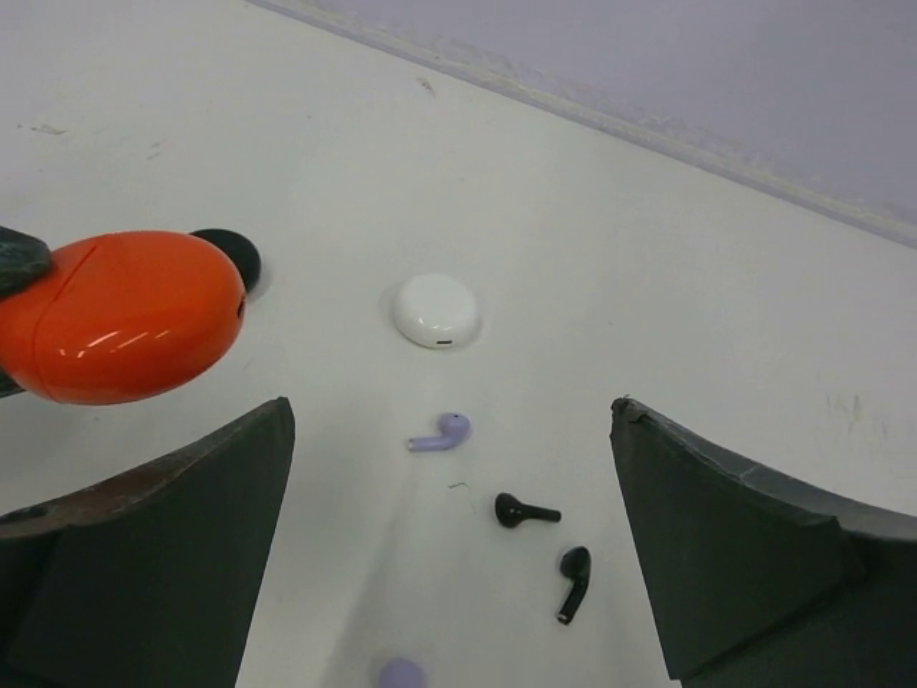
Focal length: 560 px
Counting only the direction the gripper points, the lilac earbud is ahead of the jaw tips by 2.5 inches.
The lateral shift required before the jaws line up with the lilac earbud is 0.3 inches to the left.
